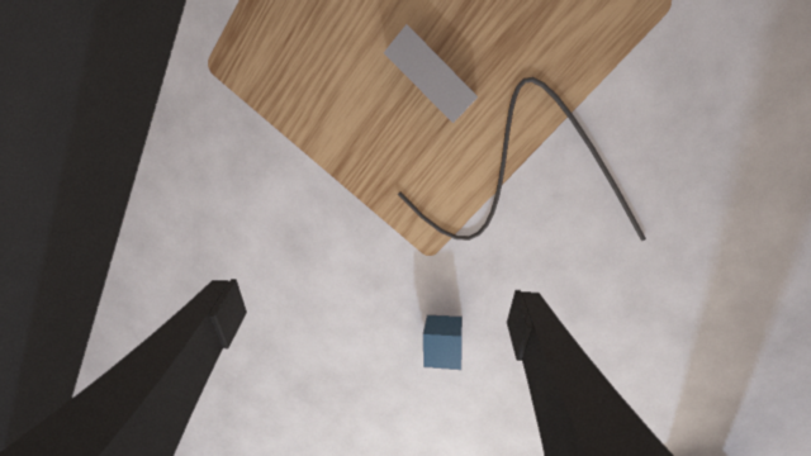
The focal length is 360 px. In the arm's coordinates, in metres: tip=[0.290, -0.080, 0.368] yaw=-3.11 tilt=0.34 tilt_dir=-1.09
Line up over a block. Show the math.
Block: pixel (430, 74)
Where the gripper would land: (441, 177)
Gap right in the image ≈ -0.014 m
Gap up in the image ≈ 0.097 m
Image right, in the arm's axes = (cos(yaw), sin(yaw)) = (cos(-3.11), sin(-3.11)) = (-1.000, -0.032)
Image up, in the arm's axes = (-sin(yaw), cos(yaw)) = (0.032, -1.000)
Move = gap right * image right + gap up * image up = -0.014 * (-1.000, -0.032) + 0.097 * (0.032, -1.000) = (0.017, -0.097) m
Goal = tip + move = (0.290, -0.080) + (0.017, -0.097) = (0.307, -0.177) m
Length of the move = sqrt(0.017^2 + (-0.097)^2) = 0.098 m
Lined up already (within 0.02 m)? 0.098 >= 0.02, so no
